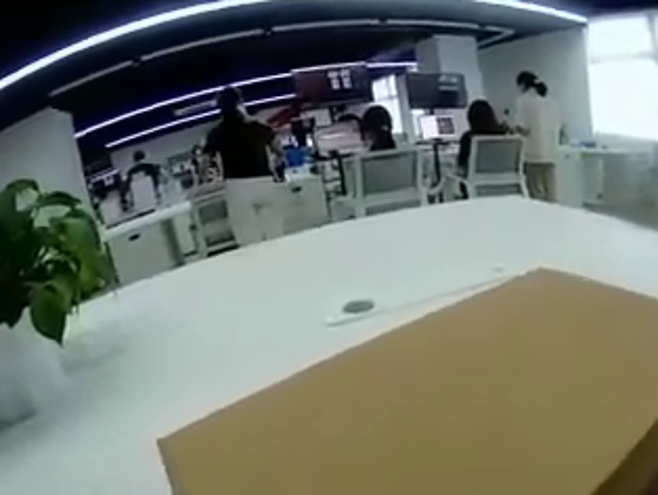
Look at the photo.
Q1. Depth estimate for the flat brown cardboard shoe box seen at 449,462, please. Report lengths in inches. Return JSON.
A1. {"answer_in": 5.1}

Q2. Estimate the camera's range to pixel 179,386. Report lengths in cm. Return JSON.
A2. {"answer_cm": 43.9}

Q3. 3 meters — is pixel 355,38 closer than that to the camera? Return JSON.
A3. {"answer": false}

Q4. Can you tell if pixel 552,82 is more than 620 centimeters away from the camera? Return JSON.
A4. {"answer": false}

